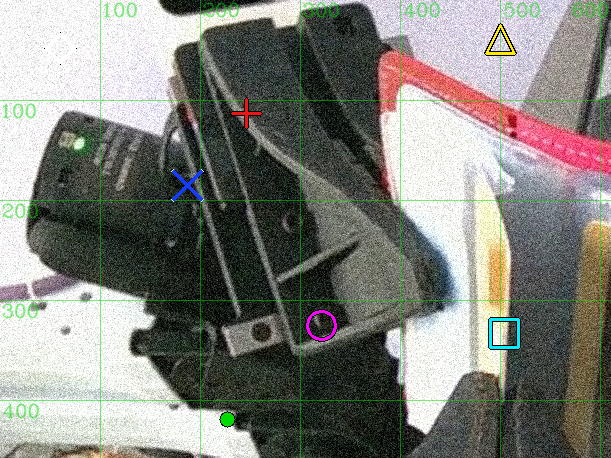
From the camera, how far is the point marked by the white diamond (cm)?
71.1
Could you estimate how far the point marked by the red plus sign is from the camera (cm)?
25.1
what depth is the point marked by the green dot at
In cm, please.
45.8
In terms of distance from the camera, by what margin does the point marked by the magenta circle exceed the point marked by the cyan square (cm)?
10.0
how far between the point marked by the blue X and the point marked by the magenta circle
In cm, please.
11.1
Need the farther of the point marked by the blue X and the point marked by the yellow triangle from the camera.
point marked by the yellow triangle
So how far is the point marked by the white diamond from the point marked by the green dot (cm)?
37.0
